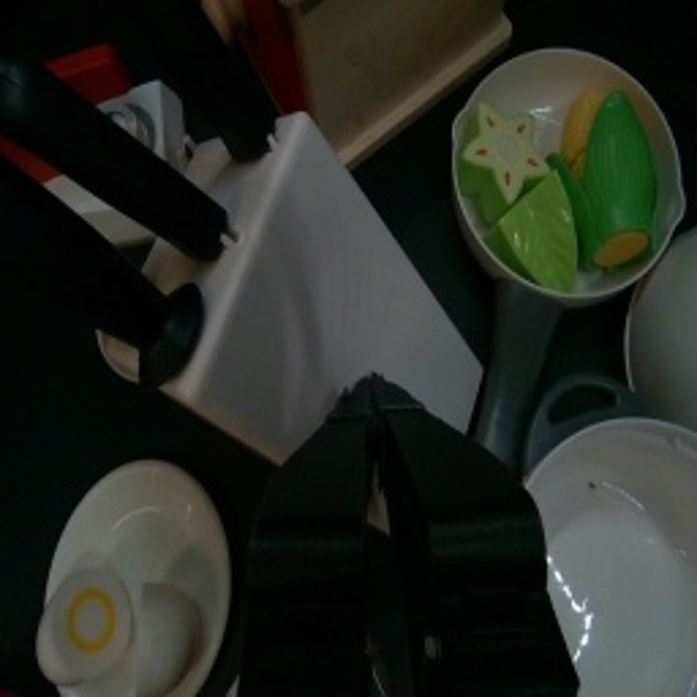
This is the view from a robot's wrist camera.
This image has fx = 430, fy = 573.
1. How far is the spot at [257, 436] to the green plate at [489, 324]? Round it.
not in the image
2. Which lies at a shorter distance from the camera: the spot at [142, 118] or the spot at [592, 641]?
the spot at [592, 641]
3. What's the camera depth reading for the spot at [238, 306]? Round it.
~10 cm
